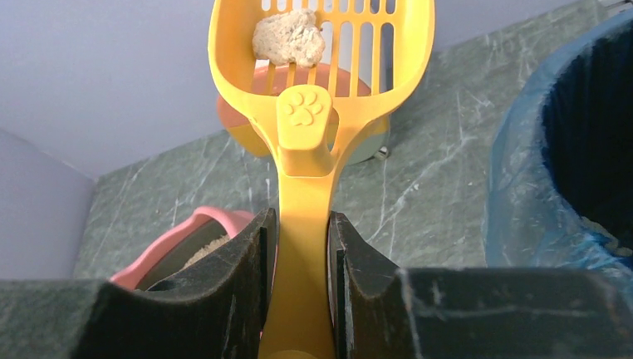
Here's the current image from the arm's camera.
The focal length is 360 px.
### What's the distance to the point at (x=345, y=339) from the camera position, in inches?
3.7 inches

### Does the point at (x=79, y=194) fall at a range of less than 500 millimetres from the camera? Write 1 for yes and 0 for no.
0

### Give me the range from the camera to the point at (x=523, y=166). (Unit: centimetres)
24.4 centimetres

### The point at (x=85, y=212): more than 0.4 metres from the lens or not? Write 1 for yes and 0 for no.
1

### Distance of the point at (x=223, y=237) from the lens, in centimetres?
63.0 centimetres

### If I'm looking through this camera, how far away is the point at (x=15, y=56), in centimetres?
61.1 centimetres

